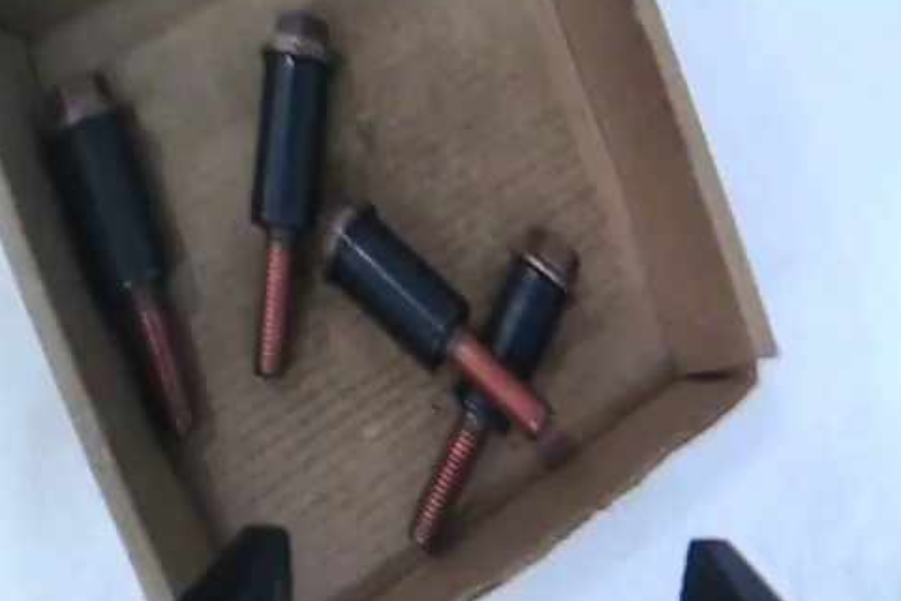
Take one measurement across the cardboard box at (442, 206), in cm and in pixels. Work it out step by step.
Actual size ≈ 15.9 cm
Edge pixels: (48, 354), (693, 112)
Apparent size = √((693 − 48)² + (354 − 112)²) = 689 px
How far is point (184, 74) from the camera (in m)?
0.246
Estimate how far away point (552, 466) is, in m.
0.263
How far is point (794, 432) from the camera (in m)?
0.271
